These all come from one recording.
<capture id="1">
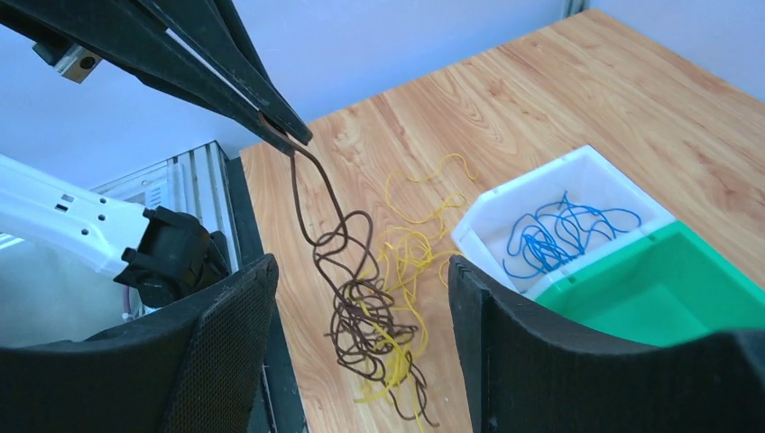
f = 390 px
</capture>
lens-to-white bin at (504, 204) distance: 437 mm
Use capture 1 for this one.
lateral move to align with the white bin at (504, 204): 147 mm to the right
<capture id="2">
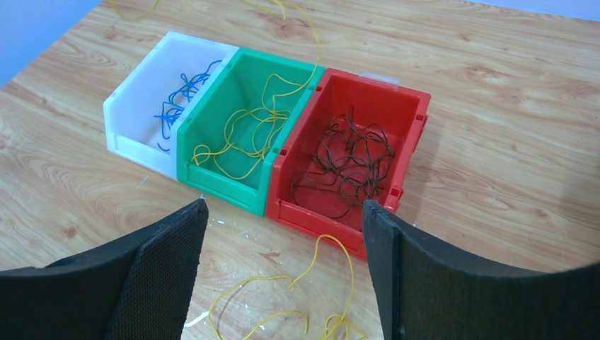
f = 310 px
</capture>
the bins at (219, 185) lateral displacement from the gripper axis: 82 mm to the left
